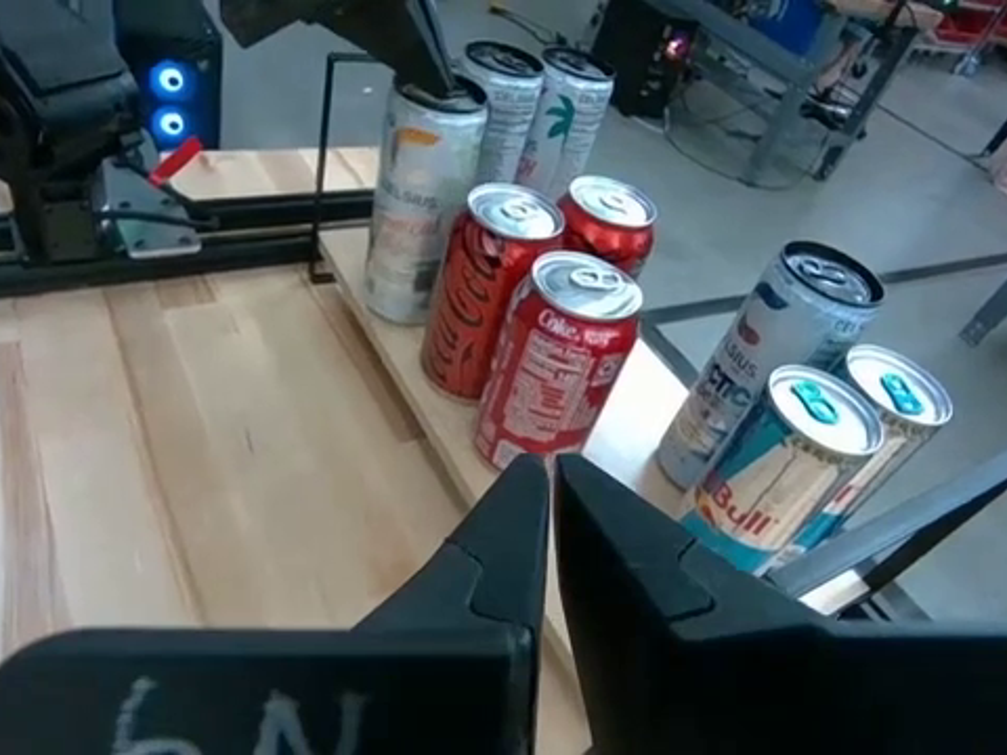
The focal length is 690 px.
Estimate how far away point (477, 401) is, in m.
0.422
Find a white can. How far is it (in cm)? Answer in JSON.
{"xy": [433, 126], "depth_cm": 38.0}
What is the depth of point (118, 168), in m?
0.517
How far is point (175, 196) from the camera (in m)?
0.529
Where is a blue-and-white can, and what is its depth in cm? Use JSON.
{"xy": [806, 439], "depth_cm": 27.6}
